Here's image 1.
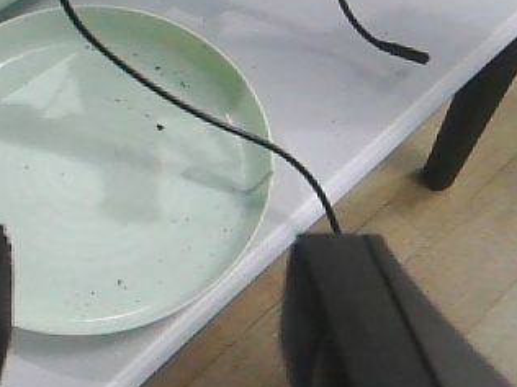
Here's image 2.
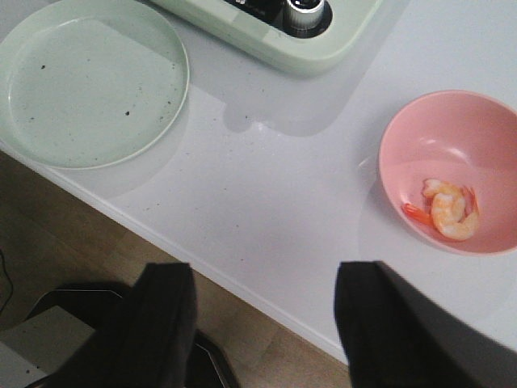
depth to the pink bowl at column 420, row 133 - 348 mm.
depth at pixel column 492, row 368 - 65 mm.
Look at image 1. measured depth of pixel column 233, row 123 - 425 mm.
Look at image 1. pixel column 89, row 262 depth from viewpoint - 381 mm.
